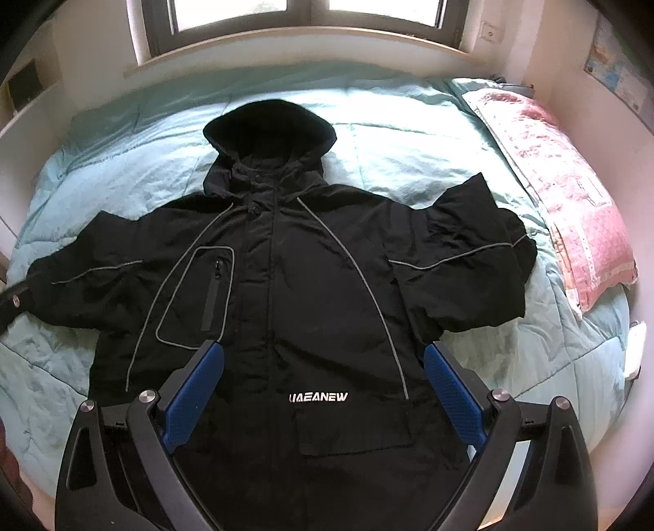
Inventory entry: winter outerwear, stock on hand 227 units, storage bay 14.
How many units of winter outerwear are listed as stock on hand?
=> 227 units
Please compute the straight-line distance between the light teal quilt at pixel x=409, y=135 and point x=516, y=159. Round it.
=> About 30 cm
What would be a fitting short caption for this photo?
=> Black hooded jacket laid on a bed
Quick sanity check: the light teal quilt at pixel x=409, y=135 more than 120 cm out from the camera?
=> No
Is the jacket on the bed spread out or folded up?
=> Spread out
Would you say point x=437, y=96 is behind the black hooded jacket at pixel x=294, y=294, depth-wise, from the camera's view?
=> Yes
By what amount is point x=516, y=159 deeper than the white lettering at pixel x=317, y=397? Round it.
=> About 22 cm
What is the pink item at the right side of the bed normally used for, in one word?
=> Sleeping
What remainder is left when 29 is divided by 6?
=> Dividing 29 by 6 leaves a remainder of 5.
